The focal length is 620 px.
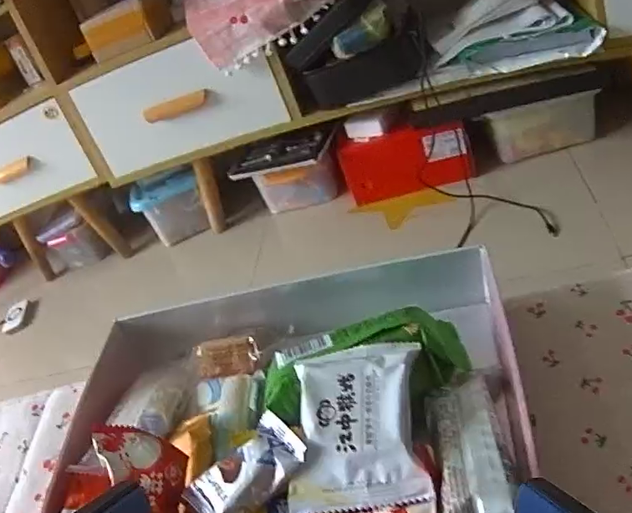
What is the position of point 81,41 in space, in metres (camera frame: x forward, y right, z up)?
(1.082, -0.441, 0.418)

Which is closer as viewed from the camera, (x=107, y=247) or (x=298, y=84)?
(x=298, y=84)

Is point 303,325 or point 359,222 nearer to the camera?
point 303,325

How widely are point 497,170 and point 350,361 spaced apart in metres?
0.86

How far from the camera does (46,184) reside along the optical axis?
1140 mm

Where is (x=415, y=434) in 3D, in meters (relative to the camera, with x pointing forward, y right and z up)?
(0.267, 0.044, -0.079)

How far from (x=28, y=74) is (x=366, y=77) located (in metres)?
0.69

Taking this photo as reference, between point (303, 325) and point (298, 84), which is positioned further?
point (298, 84)

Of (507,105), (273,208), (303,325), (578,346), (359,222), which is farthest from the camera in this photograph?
(273,208)

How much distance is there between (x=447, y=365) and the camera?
0.30 meters

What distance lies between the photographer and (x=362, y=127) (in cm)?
105.7

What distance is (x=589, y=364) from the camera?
311 mm

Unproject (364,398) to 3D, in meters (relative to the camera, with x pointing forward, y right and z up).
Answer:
(0.271, 0.022, -0.063)

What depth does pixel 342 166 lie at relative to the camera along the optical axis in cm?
115.6

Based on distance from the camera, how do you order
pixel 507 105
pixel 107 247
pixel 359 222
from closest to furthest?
1. pixel 507 105
2. pixel 359 222
3. pixel 107 247

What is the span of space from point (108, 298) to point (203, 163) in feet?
1.08

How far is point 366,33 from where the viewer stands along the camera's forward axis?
2.975 ft

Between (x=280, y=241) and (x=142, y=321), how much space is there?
2.406 feet

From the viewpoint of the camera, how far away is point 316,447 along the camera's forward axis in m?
0.26

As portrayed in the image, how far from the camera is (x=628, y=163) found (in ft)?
3.19

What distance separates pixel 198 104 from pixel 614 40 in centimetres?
69.0

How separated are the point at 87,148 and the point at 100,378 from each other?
0.82 metres

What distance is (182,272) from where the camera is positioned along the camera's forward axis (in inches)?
45.65
